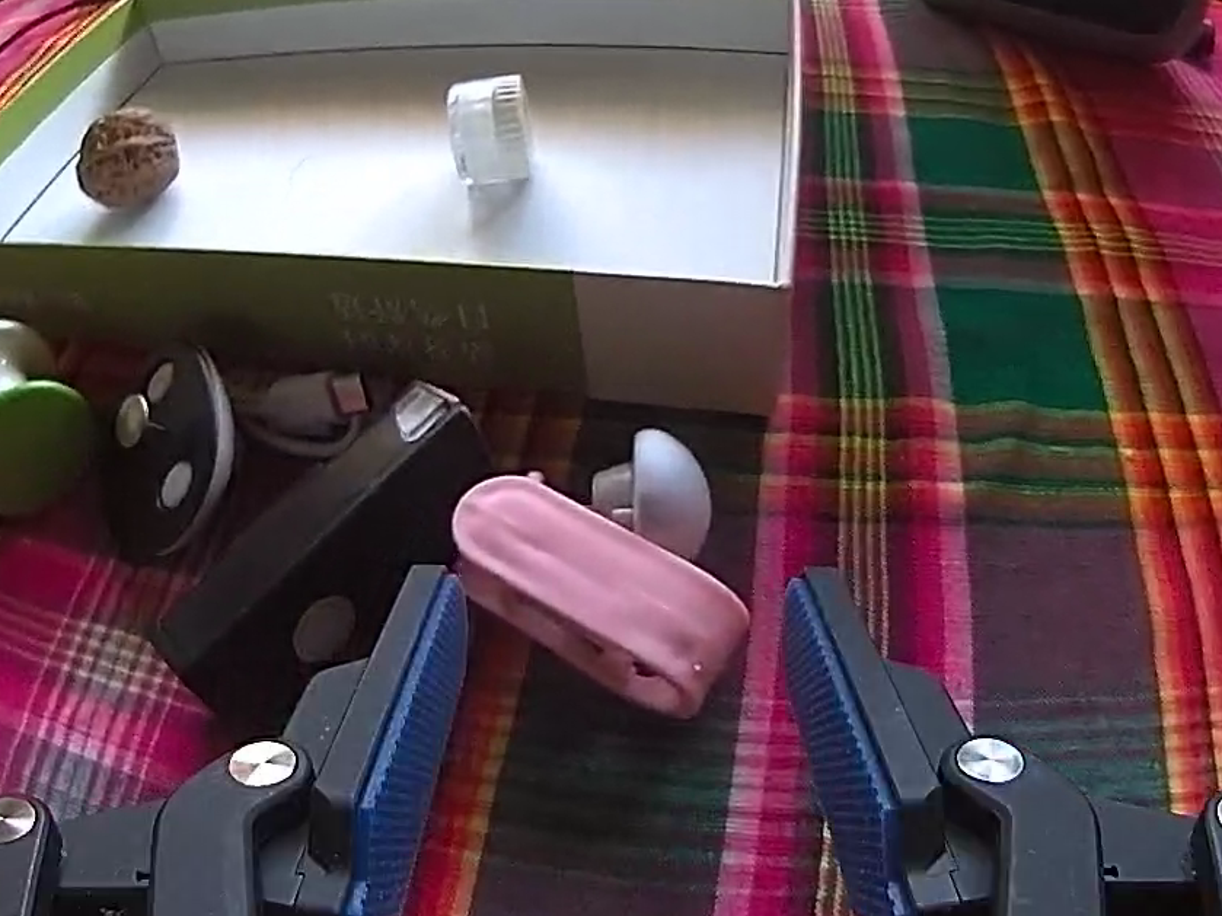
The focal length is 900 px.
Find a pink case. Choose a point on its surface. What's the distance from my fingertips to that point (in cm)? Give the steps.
Where the fingertips would meet: at (621, 612), depth ≈ 12.9 cm
Pink case: at (602, 591), depth ≈ 13.0 cm
Ahead = object depth - fingertip depth = 13.0 - 12.9 = 0.1 cm
Right of the fingertips ≈ -0.3 cm
Down from the fingertips ≈ -0.3 cm
Straight-line distance = √(ahead² + right² + down²) = √(0.1² + (-0.3)² + (-0.3)²) = 0.4 cm
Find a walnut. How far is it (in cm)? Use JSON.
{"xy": [128, 162], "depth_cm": 22.8}
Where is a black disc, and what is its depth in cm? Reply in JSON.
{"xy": [172, 460], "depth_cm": 15.7}
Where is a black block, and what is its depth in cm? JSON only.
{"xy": [332, 570], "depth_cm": 13.6}
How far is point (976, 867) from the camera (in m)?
0.066
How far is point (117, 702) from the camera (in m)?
0.141
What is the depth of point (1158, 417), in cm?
16.9
